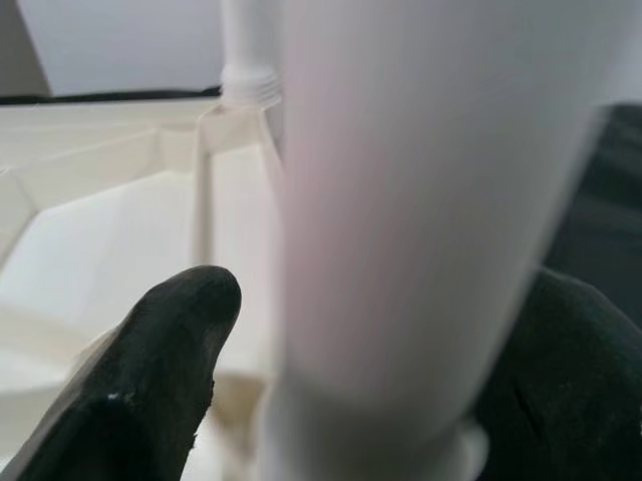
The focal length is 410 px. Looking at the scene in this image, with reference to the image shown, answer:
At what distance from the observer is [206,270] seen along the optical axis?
93 mm

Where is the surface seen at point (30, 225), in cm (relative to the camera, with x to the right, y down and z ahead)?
(-16.8, -0.5, 23.4)

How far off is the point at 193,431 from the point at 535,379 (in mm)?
57

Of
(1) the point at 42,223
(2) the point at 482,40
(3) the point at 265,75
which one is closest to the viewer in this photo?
(2) the point at 482,40

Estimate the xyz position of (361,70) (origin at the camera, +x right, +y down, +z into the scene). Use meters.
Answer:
(0.006, -0.024, 0.059)

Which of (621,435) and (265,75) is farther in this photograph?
(265,75)

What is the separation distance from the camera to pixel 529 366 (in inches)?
2.50

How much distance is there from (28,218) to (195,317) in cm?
22.5

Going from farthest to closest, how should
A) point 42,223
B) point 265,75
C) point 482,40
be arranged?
point 265,75 → point 42,223 → point 482,40

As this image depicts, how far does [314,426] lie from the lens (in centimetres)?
6.4

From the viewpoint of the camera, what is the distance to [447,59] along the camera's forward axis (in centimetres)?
5.2

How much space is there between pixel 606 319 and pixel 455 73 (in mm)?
43

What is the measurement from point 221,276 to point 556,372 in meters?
0.067

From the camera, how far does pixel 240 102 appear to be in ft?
1.054

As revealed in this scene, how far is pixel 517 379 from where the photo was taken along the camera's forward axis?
0.064m

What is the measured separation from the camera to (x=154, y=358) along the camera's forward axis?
0.060 metres

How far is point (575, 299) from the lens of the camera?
64 mm

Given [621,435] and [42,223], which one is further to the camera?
[42,223]

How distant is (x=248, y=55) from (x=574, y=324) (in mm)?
314

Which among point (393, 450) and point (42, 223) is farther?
point (42, 223)

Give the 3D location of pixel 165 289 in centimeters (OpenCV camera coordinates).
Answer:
(-3.1, 1.1, 8.1)

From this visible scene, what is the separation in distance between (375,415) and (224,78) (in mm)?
317

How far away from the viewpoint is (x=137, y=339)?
0.063m
